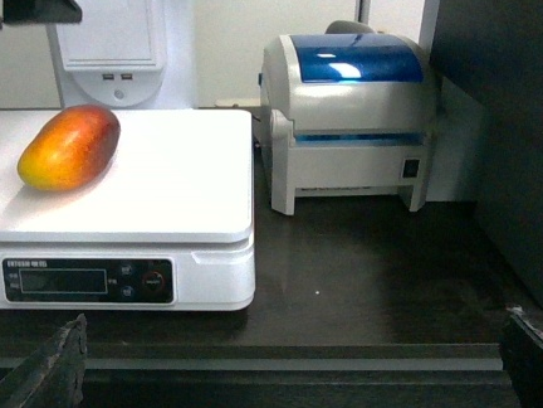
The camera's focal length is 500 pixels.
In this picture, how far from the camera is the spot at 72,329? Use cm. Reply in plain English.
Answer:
From where the picture was taken, the spot at 72,329 is about 9.3 cm away.
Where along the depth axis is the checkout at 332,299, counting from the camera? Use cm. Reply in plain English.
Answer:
The distance between the camera and the checkout at 332,299 comes out to 45.3 cm.
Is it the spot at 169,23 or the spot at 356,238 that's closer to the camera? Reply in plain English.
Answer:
In the depth comparison of the spot at 169,23 and the spot at 356,238, the closer one is the spot at 356,238.
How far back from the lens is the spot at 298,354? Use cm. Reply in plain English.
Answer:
The picture puts the spot at 298,354 at a depth of 40.3 cm.
